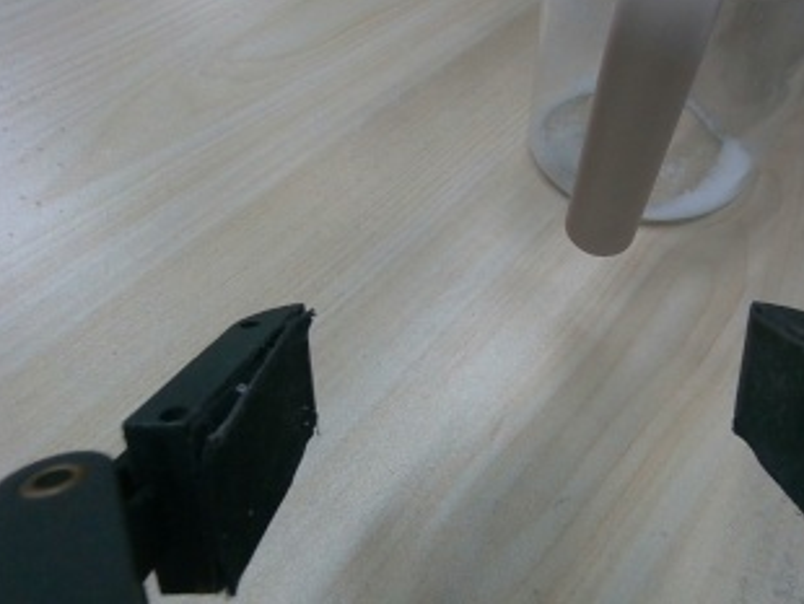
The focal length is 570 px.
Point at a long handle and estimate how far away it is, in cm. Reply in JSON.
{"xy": [662, 19], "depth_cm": 10.3}
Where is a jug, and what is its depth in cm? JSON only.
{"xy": [628, 34], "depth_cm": 10.7}
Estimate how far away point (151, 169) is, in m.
0.19
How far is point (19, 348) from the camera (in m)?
0.15
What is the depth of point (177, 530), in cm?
6.4
